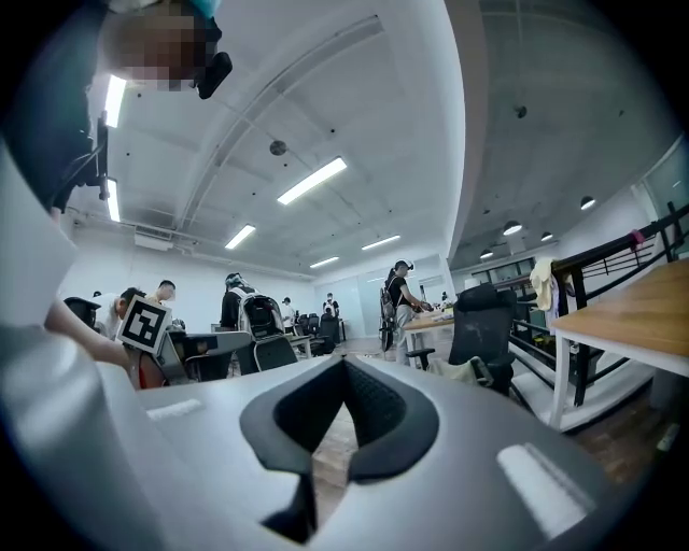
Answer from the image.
Q: Which one is less deep in the scene, the chair @ (x=484, y=323) or the bag @ (x=465, y=370)?
A: The bag.
Q: Tell me the distance from the camera to the spot at (x=270, y=231).
A: 4.6 metres.
Q: Check whether the spot at (x=238, y=306) lies at a greater depth than the spot at (x=222, y=263).
A: No.
Q: Please report the distance between the lens and the spot at (x=350, y=245).
A: 6.1 metres.
